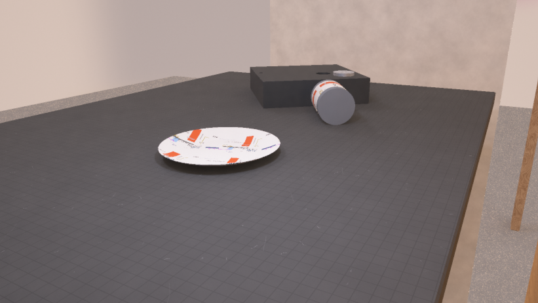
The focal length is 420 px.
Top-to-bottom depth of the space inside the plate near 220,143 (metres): 0.012
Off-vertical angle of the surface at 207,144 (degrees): 89
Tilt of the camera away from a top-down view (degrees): 71
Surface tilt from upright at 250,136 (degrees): 68
